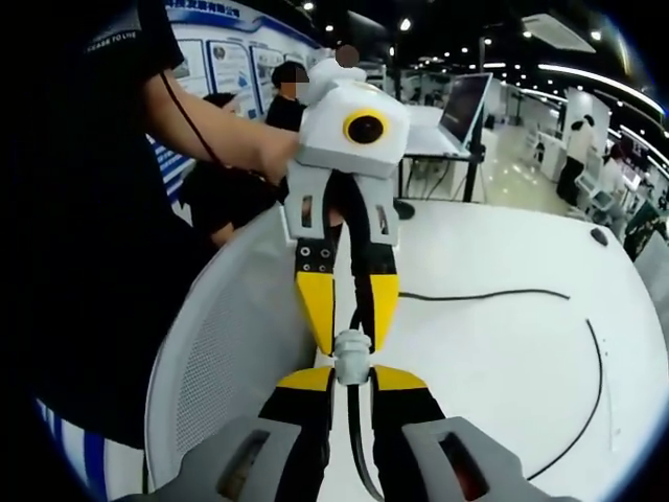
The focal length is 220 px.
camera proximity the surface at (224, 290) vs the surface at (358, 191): The surface at (358, 191).
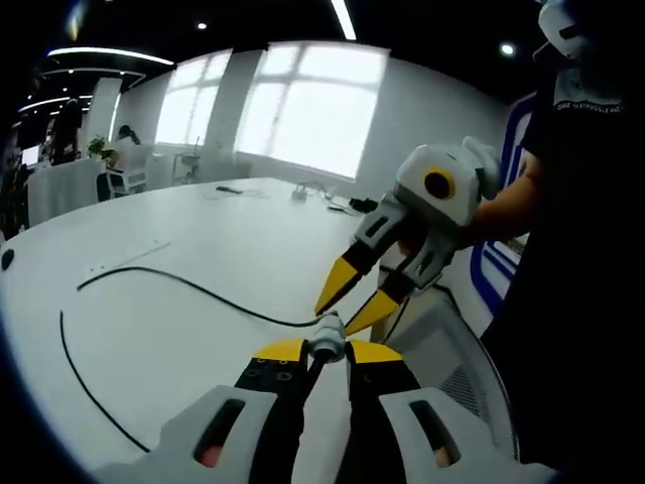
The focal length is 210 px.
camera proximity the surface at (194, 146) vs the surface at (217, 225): The surface at (217, 225).
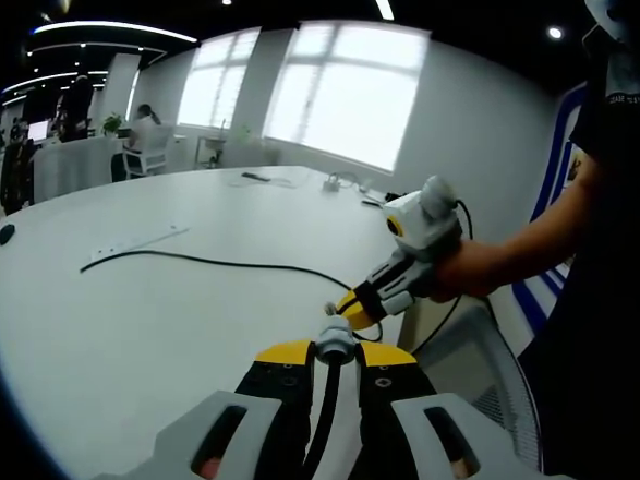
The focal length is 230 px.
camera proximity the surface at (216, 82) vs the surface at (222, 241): The surface at (222, 241).
